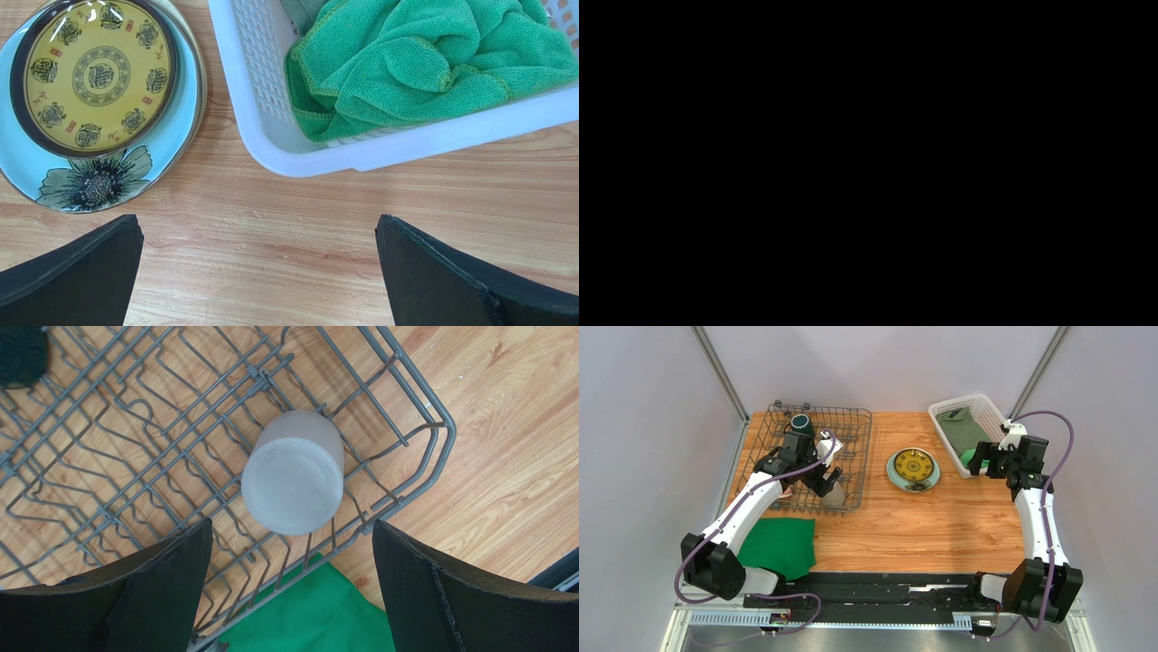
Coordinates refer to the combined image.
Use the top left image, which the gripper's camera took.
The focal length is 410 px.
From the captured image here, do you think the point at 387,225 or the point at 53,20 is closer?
the point at 387,225

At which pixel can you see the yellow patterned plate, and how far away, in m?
[97,73], 0.352 m

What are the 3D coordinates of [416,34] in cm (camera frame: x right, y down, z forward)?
(7.8, -8.0, 26.4)

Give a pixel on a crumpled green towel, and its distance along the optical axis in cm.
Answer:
[432,46], 25.5 cm

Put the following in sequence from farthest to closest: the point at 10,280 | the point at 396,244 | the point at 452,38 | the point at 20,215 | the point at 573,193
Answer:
the point at 20,215, the point at 573,193, the point at 452,38, the point at 396,244, the point at 10,280

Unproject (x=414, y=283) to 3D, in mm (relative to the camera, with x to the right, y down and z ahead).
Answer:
(34, 33, 114)

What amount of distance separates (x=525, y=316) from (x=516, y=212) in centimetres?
29.4

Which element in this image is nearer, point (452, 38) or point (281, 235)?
point (452, 38)

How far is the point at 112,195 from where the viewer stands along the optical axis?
1.066 feet

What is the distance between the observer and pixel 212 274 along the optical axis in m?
0.344

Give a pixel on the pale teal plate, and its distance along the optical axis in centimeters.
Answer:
(7,146), 33.8 centimeters

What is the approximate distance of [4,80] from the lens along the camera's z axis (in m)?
0.348

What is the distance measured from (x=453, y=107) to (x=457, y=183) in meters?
0.103

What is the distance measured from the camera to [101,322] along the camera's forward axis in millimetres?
108

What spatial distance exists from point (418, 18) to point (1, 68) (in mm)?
349

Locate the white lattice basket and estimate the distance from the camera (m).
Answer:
[240, 94], 0.253 m

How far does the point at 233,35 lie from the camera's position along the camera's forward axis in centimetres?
25.9

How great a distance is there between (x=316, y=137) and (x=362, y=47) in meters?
0.072

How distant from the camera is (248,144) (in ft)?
0.815

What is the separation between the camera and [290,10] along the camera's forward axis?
330mm

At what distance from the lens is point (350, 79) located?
0.904 feet
